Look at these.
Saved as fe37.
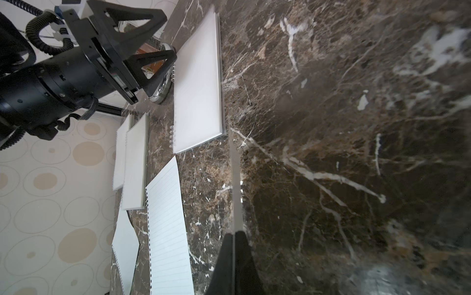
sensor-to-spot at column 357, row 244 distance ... 12.1 cm
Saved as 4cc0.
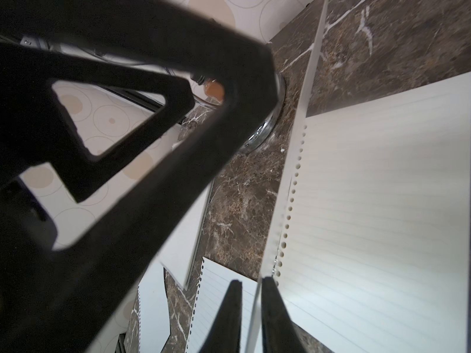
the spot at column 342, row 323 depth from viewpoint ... 15.4 cm
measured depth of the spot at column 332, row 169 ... 19.9 cm
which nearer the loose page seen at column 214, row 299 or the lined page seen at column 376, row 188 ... the lined page
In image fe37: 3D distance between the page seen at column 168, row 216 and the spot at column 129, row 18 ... 30.9 cm
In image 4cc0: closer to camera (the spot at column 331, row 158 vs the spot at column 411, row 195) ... the spot at column 411, row 195
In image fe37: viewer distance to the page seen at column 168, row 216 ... 33.1 cm
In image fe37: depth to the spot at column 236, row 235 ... 8.9 cm
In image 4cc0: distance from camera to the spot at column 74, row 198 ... 10.6 cm
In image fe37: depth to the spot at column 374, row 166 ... 11.9 cm
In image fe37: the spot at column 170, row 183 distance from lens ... 34.1 cm
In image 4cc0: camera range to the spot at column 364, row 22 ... 21.6 cm
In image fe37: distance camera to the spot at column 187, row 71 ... 33.8 cm
